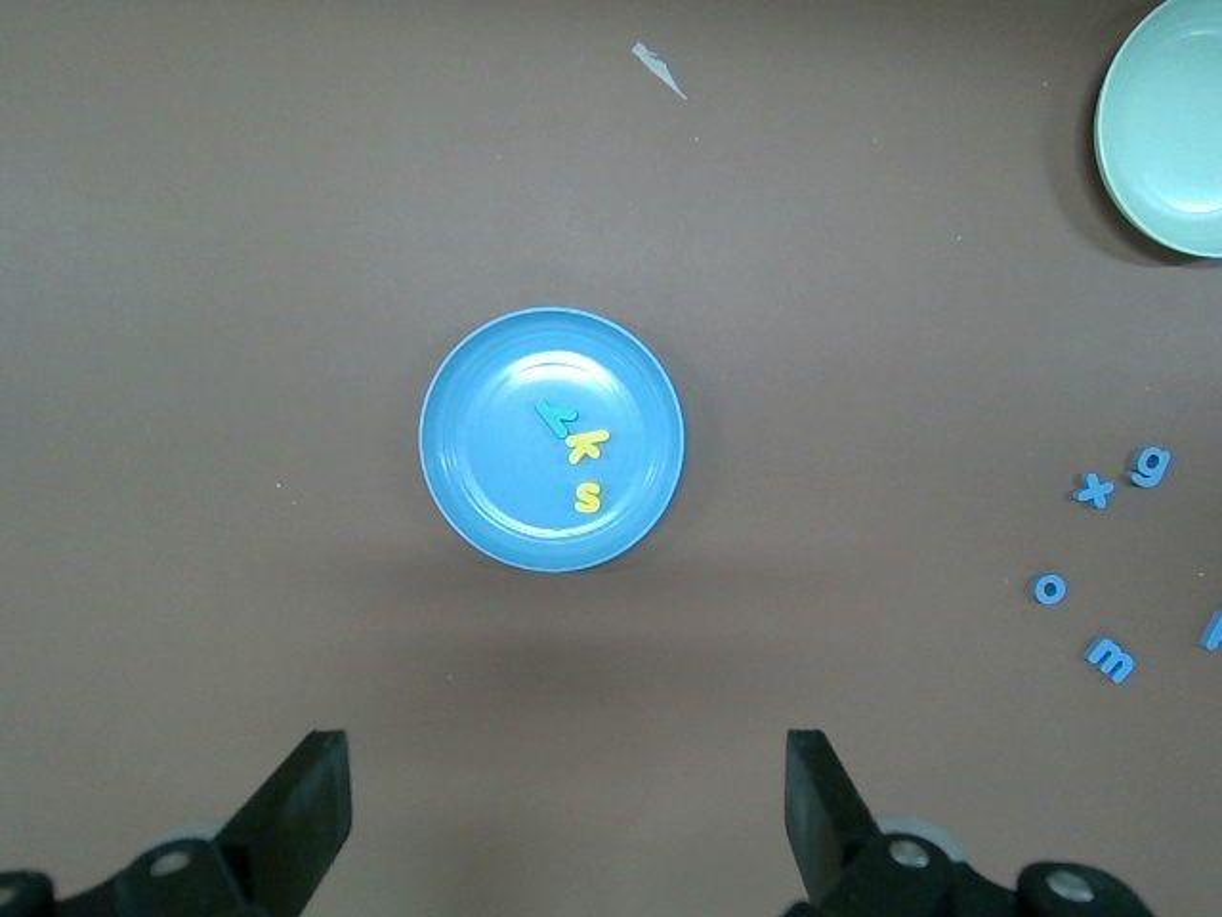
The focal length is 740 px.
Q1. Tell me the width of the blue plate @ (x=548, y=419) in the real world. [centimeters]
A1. 19.6 cm.

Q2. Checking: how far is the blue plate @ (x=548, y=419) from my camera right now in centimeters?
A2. 56.5 cm.

